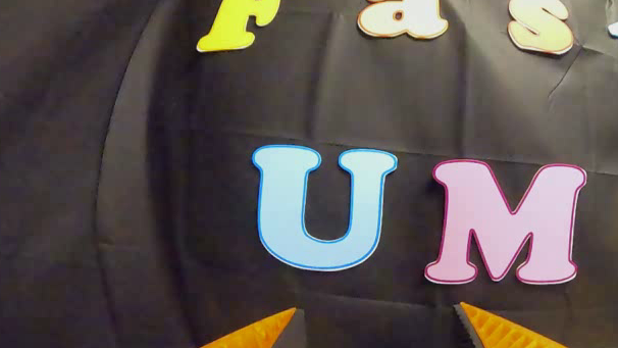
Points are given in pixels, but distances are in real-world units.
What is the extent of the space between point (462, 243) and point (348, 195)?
0.268 meters

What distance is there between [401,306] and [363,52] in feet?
2.161

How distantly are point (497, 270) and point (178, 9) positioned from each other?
121.8cm

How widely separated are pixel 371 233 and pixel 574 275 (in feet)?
1.616

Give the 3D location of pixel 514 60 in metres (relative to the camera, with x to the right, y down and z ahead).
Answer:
(0.461, -0.303, 0.600)

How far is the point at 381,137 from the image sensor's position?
672 mm

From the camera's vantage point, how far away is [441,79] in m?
0.644

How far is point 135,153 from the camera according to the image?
797 mm

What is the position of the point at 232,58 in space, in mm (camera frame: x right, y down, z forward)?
(-212, -335, 789)

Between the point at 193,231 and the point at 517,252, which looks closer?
the point at 517,252

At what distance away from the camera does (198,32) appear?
853 millimetres

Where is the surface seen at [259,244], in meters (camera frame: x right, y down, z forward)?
(-0.119, 0.184, 0.739)

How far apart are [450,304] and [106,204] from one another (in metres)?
0.886

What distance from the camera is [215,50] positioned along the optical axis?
0.814 m

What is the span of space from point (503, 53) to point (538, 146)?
26.3cm

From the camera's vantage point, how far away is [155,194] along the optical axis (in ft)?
2.667

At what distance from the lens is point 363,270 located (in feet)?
2.182

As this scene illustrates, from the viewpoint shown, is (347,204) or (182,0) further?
(182,0)

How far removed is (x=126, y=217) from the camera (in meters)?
0.773

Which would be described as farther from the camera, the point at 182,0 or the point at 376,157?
the point at 182,0

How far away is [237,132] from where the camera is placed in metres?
0.764
